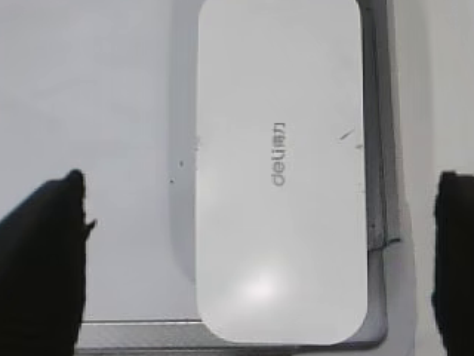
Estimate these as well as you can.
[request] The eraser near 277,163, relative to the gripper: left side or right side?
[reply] right
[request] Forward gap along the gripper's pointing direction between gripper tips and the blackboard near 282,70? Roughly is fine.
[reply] 6 inches
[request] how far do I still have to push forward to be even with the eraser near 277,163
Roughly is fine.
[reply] 5 inches
